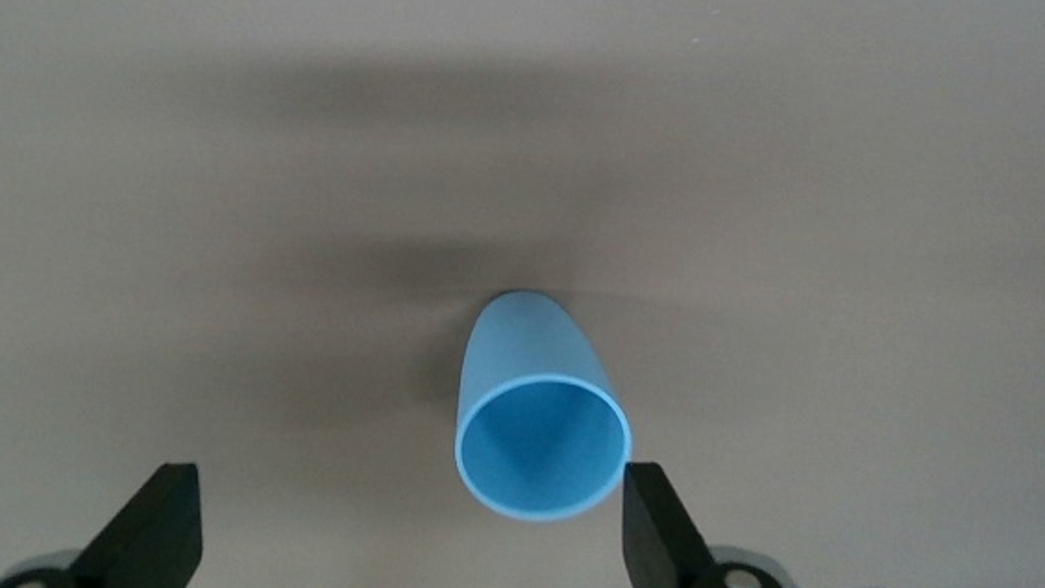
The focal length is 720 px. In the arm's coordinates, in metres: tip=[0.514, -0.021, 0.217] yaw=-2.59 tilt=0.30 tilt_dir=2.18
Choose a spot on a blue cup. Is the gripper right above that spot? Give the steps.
Blue cup: at (540, 411)
Where the gripper would land: (429, 165)
Error right in the picture ≈ 0.057 m
Error up in the picture ≈ -0.135 m
Picture right, in the arm's axes = (cos(yaw), sin(yaw)) = (cos(-2.59), sin(-2.59)) = (-0.852, -0.524)
Picture up, in the arm's axes = (-sin(yaw), cos(yaw)) = (0.524, -0.852)
Move = error right * picture right + error up * picture up = 0.057 * (-0.852, -0.524) + (-0.135) * (0.524, -0.852) = (-0.119, 0.085) m
New position = tip + move = (0.514, -0.021) + (-0.119, 0.085) = (0.395, 0.064) m
Length of the move = sqrt((-0.119)^2 + 0.085^2) = 0.146 m
Lined up (within 0.02 m)? 0.146 >= 0.02, so no
